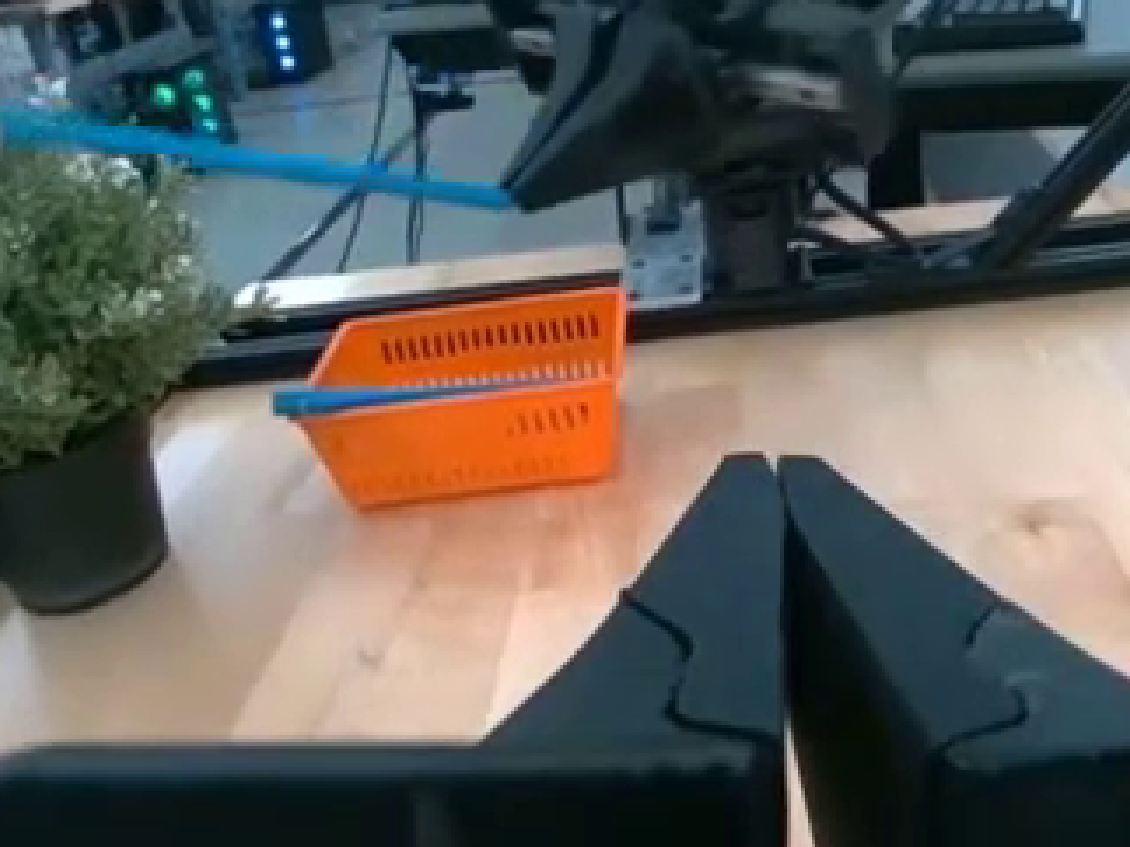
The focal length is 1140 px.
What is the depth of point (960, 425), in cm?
53.6
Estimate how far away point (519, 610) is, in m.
0.453
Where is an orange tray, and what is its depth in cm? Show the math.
Position in the image: (463, 446)
Opposite edges: (298, 421), (617, 381)
Apparent size = √((617 − 298)² + (421 − 381)²) = 321 px
Physical size ≈ 14.5 cm
Depth = focal length × physical size / apparent size = 1140 × 14.5 / 321 = 51.5 cm
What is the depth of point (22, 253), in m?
0.407
